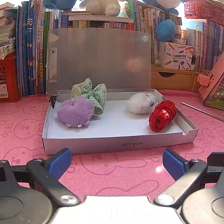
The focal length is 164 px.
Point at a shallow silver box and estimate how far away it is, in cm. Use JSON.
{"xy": [117, 145], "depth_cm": 27.1}
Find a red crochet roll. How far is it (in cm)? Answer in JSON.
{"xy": [162, 116], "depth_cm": 32.4}
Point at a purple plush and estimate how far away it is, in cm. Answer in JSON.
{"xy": [75, 112], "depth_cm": 32.6}
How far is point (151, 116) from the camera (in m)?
0.34
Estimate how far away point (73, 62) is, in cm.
44.0
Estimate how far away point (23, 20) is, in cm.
34.5
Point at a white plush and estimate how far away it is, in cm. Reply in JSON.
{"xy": [140, 104], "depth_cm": 39.1}
